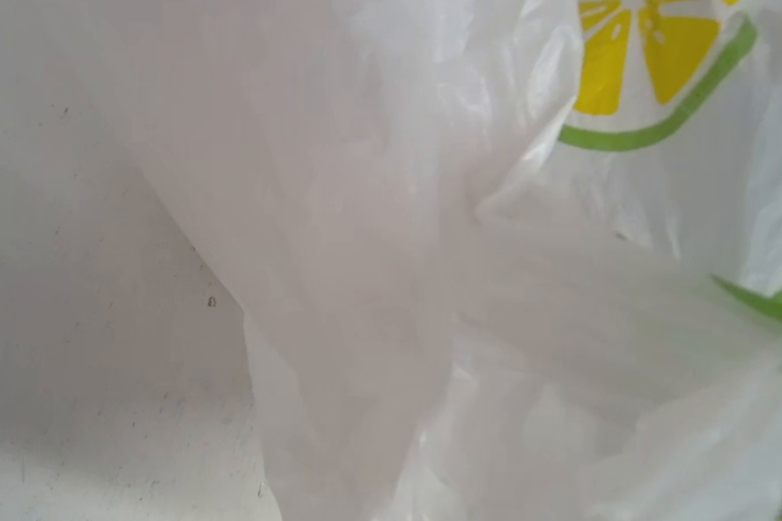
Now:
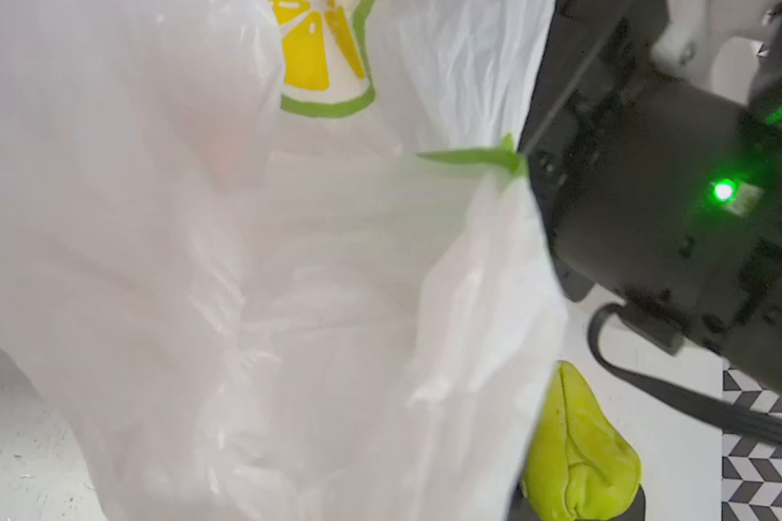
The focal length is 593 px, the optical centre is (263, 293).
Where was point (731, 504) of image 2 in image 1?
out of view
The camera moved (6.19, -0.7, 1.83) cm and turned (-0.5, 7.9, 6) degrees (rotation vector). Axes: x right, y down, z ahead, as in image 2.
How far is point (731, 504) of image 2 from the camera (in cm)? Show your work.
In image 1: out of view, so can't triangulate
Depth by eye ≈ 68.5 cm
